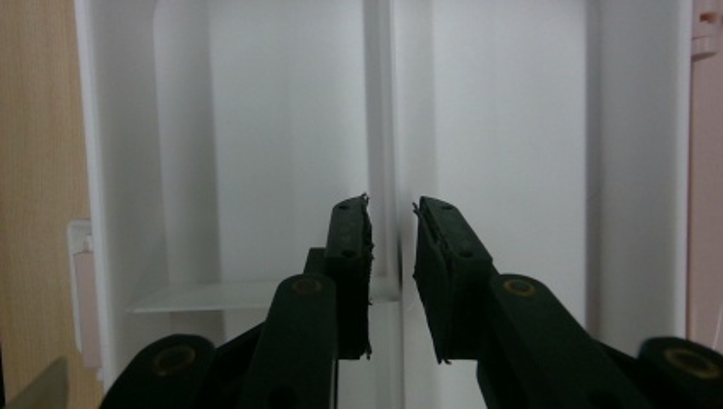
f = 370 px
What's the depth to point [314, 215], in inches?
Point [314, 215] lies at roughly 8.0 inches from the camera.
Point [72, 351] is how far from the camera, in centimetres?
From the lens, point [72, 351] is about 22.7 centimetres away.
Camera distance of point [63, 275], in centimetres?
Measured from the camera, point [63, 275] is 22.4 centimetres away.
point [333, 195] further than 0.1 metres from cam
yes
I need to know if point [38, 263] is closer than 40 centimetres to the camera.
yes
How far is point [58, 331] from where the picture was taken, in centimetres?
The range from the camera to point [58, 331] is 22.6 centimetres.
